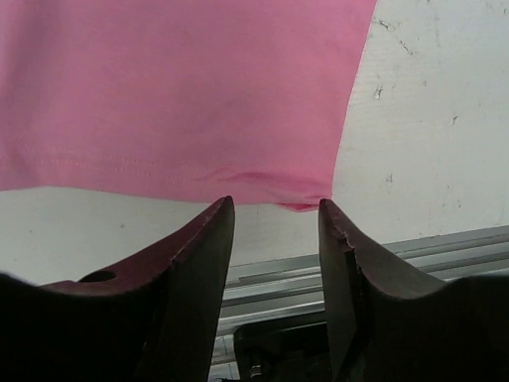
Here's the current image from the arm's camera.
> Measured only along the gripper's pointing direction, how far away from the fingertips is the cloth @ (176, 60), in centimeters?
7.3 centimeters
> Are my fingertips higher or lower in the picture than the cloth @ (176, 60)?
lower
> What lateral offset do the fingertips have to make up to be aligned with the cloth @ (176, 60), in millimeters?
49 millimeters to the left
